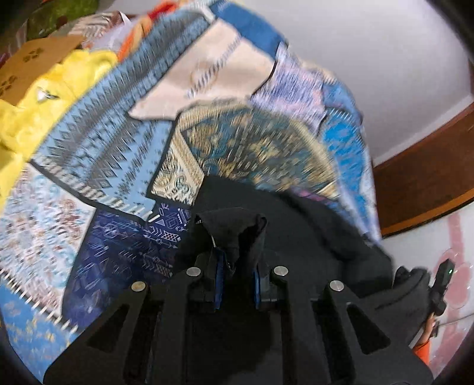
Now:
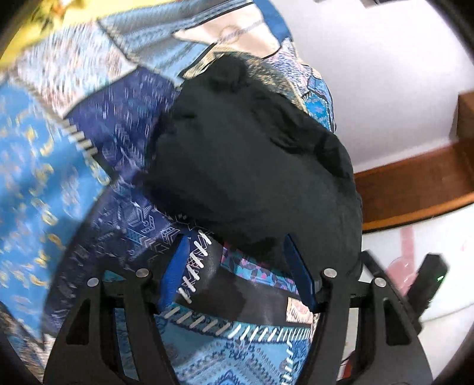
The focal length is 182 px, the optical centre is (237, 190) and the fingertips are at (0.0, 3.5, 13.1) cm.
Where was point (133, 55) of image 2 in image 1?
[87, 190]
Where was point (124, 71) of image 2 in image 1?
[84, 224]
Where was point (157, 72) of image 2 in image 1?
[119, 205]
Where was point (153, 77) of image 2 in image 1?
[114, 220]
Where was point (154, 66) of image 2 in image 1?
[113, 195]
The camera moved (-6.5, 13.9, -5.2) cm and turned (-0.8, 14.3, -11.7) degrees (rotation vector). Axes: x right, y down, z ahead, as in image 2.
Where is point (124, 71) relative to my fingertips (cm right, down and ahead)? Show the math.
Same point in image 1: (84, 224)
Lens distortion: too large to triangulate
Depth by eye: about 14.7 cm
Right of the camera: about -13.2 cm
Down from the camera: about -14.0 cm
Offset = (right, down, depth) - fingertips = (-13.2, -14.0, 14.7) - (0.0, 3.5, 13.1) = (-13.2, -17.5, 1.6) cm
Would the fingertips close on that exact spot? no
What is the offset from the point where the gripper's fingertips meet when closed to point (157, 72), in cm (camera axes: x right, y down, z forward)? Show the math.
Same point in image 1: (119, 205)
Lens distortion: large, but it mostly cancels out here
Without the rotation = (119, 205) rotated by (0.8, -14.3, 11.7) degrees = (40, 170)
Shift in x = 40 - 157 = -117 px
Pixels from centre = 40 - 237 = -197 px
Depth = (focal length * move right - pixels from centre * move ahead) / shift = (182 * (-6.5) - (-197) * (-5.2)) / (-117) = (-1183 - 1024.4) / (-117) = -2207.4 / (-117) = 18.9 cm
Right of the camera: about -10.8 cm
Down from the camera: about -15.9 cm
Offset = (right, down, depth) - fingertips = (-10.8, -15.9, 18.9) - (0.0, 3.5, 13.1) = (-10.8, -19.4, 5.8) cm
Would the fingertips close on that exact spot? no
